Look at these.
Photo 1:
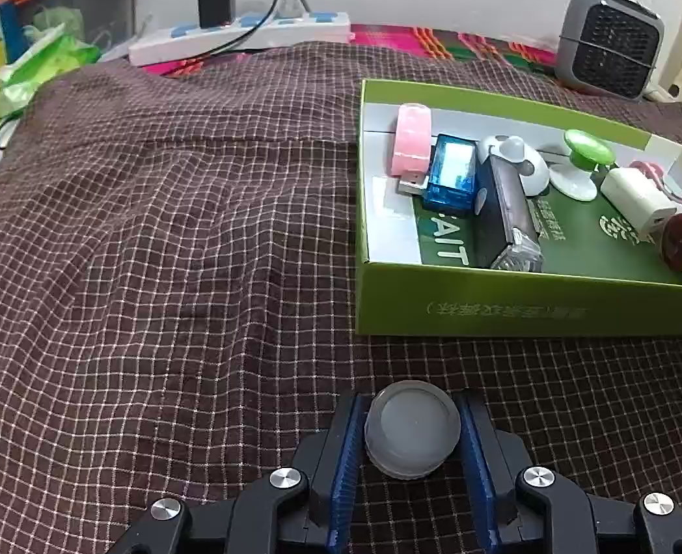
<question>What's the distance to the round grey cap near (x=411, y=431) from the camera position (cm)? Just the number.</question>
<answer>10.1</answer>
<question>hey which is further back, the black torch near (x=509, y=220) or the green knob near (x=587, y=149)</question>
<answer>green knob</answer>
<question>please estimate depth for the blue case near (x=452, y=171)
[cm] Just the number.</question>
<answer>17.6</answer>
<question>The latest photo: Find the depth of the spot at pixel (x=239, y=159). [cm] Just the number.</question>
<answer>21.6</answer>
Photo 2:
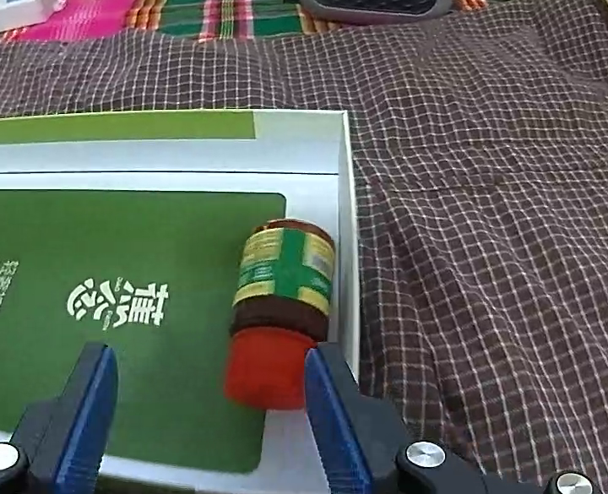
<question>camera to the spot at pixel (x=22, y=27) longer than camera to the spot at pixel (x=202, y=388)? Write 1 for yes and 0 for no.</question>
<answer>1</answer>
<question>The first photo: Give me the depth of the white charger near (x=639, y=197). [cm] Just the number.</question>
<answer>17.4</answer>
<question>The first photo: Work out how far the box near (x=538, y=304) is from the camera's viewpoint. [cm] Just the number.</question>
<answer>11.8</answer>
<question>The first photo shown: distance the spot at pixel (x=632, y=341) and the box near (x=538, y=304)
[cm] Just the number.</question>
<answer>6.6</answer>
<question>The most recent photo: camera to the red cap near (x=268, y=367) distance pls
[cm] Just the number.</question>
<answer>14.6</answer>
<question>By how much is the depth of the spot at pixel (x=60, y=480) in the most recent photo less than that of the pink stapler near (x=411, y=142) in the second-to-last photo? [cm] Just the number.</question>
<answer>11.4</answer>
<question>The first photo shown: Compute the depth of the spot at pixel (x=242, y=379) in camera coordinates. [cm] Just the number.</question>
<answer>12.6</answer>
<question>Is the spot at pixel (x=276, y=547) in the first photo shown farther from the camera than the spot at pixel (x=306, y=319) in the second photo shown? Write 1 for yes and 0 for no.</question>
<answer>0</answer>
